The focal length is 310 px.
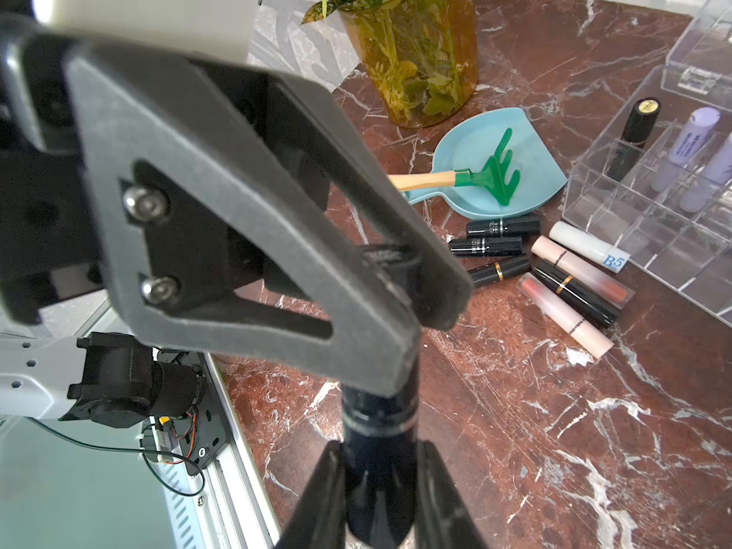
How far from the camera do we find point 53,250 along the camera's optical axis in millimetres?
81

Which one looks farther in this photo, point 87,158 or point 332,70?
point 332,70

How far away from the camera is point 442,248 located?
0.077 metres

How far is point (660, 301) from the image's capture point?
0.865 feet

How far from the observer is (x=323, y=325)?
70 mm

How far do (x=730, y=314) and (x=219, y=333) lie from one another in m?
0.371

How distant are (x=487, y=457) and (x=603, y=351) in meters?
0.134

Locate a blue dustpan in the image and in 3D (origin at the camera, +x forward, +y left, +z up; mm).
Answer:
(471, 137), at (403, -140, 168)

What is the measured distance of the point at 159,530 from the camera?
0.398 metres

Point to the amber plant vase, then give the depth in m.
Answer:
(414, 62), 0.407 m

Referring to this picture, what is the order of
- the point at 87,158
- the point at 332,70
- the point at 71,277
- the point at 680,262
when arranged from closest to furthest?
1. the point at 87,158
2. the point at 71,277
3. the point at 680,262
4. the point at 332,70

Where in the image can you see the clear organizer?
[709, 266]

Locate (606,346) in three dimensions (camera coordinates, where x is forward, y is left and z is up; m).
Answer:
(0.255, -0.205, -0.057)

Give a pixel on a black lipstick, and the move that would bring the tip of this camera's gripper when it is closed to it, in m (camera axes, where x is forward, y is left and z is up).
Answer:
(638,124), offset (0.158, -0.226, 0.170)

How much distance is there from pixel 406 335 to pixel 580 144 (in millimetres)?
402

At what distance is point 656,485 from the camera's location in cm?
22.6

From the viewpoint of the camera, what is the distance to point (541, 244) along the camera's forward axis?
306mm

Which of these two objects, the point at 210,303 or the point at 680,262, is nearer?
the point at 210,303

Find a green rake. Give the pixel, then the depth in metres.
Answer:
[495,173], 0.362 metres

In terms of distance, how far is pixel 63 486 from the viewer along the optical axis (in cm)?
50.2

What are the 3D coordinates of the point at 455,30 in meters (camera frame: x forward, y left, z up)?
(0.385, -0.114, 0.286)

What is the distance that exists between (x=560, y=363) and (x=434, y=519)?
274 millimetres
